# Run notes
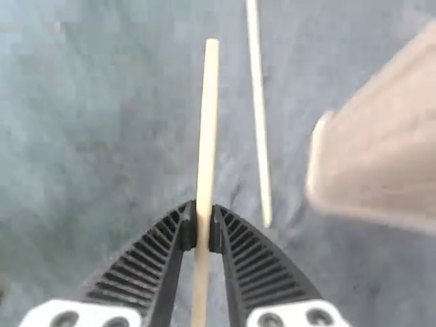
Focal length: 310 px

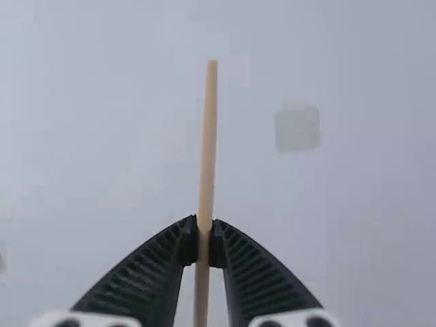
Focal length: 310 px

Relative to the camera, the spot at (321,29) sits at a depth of 36.3 centimeters.
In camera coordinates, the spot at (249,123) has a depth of 36.7 centimeters.
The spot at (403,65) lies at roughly 35.7 centimeters from the camera.
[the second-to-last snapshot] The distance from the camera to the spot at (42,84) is 21.7 centimeters.
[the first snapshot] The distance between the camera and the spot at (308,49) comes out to 22.9 centimeters.
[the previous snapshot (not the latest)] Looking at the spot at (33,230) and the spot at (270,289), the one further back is the spot at (33,230).
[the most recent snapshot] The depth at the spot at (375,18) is 36.0 centimeters.
